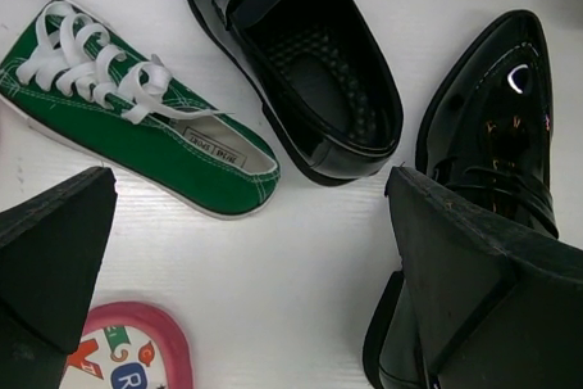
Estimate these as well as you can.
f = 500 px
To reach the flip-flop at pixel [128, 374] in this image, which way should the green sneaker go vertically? down
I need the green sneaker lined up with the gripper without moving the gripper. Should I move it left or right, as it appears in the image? right
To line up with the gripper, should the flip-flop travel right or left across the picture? right
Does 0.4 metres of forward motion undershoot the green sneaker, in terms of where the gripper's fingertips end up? no
